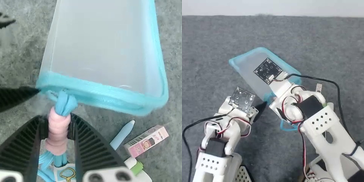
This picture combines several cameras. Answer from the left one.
What's the biggest dimension of the pink box at (146, 140) (centimeters)?
=> 5.9 cm
depth from camera for the blue pen at (122, 136)
Report lengths in centimeters.
=> 23.5 cm
How far is it from the blue pen at (122, 136) over to the pink box at (146, 140) (centimeters)?
=> 3.1 cm
